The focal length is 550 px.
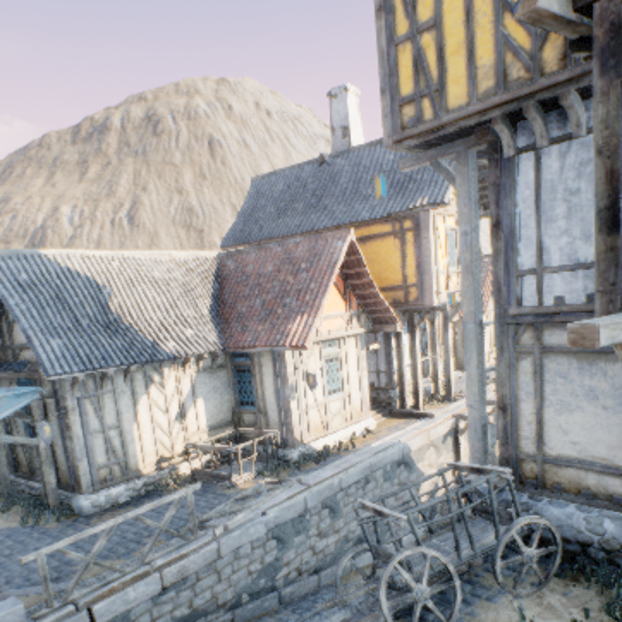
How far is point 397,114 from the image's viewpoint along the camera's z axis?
9.73 meters

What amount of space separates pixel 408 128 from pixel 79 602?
9296mm

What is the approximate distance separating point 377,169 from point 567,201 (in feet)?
42.1

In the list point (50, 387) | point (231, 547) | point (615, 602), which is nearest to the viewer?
point (615, 602)

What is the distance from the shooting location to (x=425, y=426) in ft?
57.3

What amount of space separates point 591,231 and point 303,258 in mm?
9471

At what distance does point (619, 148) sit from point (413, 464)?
1281cm

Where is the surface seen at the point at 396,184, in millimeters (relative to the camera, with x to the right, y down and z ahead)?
(2896, -4101, 19680)

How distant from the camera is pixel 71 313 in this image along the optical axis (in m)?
13.9

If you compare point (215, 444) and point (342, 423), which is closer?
point (215, 444)

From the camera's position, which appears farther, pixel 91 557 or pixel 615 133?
pixel 91 557

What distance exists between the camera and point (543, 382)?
8.65m

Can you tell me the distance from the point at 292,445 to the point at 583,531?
28.8 feet

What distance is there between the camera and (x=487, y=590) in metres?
7.65

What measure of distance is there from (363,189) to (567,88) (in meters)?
12.8

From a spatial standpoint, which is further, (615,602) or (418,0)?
(418,0)

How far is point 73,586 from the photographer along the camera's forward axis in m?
8.16

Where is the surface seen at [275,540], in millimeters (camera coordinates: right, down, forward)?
(-788, 5179, 11678)

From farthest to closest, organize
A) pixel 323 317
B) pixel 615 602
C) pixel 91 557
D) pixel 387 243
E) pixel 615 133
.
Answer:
pixel 387 243
pixel 323 317
pixel 91 557
pixel 615 602
pixel 615 133

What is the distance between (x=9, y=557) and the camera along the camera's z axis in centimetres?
1042

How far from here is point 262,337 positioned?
50.7 ft

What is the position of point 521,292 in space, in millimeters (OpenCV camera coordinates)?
(3329, -220, 8863)

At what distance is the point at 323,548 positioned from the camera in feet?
42.6
